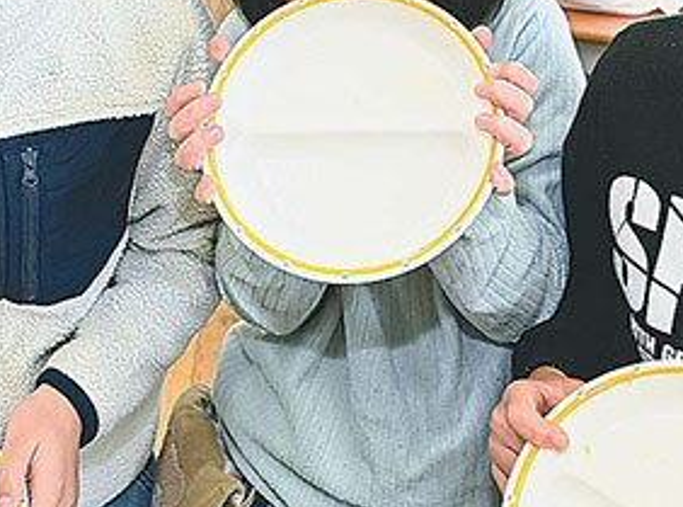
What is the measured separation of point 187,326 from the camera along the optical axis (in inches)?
54.3

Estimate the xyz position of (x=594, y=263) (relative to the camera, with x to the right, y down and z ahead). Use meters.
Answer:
(0.21, 0.01, 1.27)

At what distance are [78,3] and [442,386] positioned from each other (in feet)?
1.48

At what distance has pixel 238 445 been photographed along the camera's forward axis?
1.37 meters

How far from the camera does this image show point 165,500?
4.60ft

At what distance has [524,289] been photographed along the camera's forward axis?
1231 mm

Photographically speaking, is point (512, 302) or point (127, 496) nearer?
point (512, 302)

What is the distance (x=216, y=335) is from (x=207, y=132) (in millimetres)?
2539

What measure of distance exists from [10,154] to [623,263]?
0.51 m

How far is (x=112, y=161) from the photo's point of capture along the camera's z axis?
134cm

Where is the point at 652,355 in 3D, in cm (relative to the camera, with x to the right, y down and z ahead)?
(24, 8, 123)

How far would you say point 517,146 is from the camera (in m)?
1.16

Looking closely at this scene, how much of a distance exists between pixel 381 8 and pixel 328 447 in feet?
1.21

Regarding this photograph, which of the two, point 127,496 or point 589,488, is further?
point 127,496

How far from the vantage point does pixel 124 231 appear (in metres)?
1.39

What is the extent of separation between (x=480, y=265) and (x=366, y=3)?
8.8 inches

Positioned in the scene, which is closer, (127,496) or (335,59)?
(335,59)

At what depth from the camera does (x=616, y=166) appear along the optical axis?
4.03 feet

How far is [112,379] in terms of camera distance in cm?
132

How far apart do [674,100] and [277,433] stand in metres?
0.44

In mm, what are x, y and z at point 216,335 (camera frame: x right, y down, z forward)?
(-298, 195, 3706)
